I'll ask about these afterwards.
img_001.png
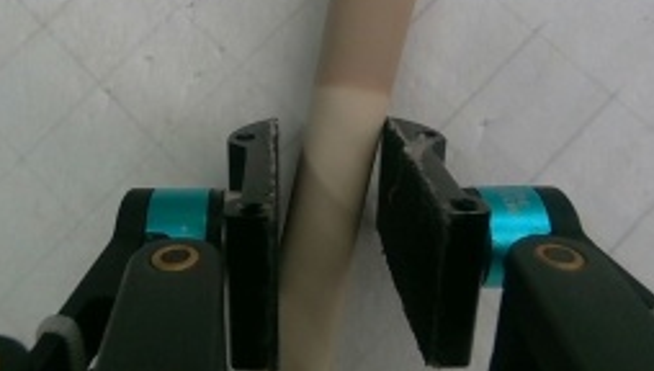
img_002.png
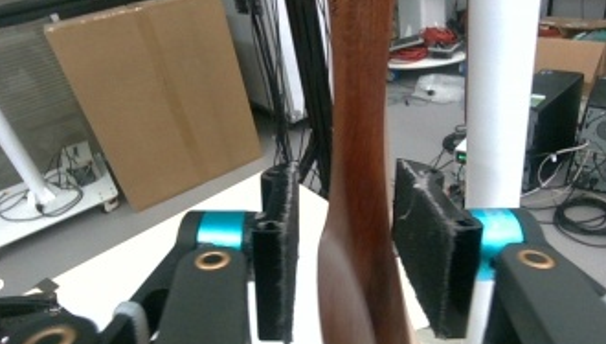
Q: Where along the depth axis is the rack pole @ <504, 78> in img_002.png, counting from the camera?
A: The depth of the rack pole @ <504, 78> in img_002.png is 12.1 cm.
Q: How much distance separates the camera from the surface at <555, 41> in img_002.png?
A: The depth at the surface at <555, 41> in img_002.png is 212.0 cm.
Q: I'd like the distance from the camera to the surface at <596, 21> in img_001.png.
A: Along the camera's viewing axis, the surface at <596, 21> in img_001.png is 11.7 cm out.
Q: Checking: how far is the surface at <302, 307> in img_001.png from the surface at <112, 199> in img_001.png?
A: The segment joining the surface at <302, 307> in img_001.png and the surface at <112, 199> in img_001.png has a length of 4.9 cm.
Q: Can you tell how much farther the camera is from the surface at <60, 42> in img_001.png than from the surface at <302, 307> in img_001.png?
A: Depth-wise, the surface at <60, 42> in img_001.png exceeds the surface at <302, 307> in img_001.png by 2.5 cm.
